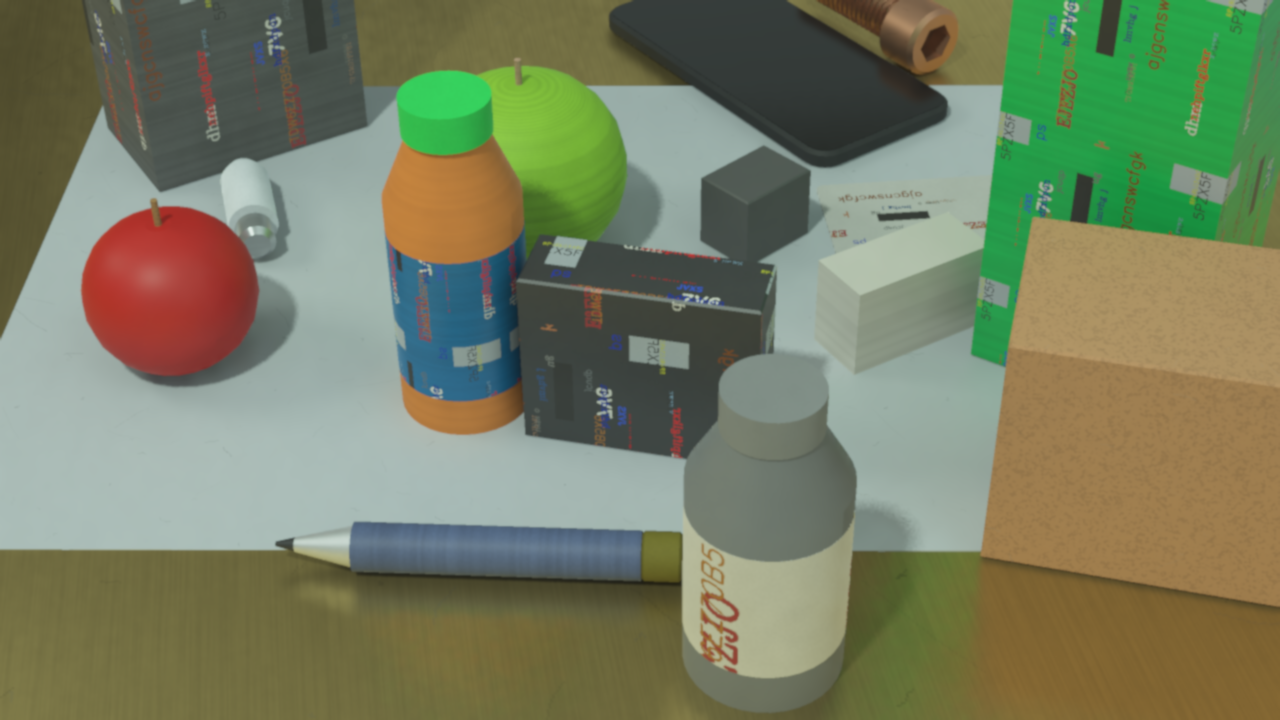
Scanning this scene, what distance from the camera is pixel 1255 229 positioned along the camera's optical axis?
0.684m

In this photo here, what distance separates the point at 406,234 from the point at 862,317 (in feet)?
0.540

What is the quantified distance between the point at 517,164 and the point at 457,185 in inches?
3.38

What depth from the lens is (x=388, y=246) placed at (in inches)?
25.62

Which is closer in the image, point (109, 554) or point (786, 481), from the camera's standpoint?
point (786, 481)

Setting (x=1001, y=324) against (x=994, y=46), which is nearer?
(x=1001, y=324)

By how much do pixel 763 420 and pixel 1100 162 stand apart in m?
0.181

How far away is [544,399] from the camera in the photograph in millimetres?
670

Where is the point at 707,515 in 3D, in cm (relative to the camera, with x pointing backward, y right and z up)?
(-54.5, 1.9, -4.3)

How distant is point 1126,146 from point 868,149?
19.8cm

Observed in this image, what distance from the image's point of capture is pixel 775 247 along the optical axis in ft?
2.512

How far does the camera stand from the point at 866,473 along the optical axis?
0.665m

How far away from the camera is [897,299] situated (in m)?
0.697

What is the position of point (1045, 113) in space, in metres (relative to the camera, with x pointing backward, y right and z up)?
(-0.643, 0.132, 0.080)

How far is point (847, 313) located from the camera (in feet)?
2.286

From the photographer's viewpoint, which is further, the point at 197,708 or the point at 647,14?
the point at 647,14

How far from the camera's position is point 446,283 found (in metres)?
0.643
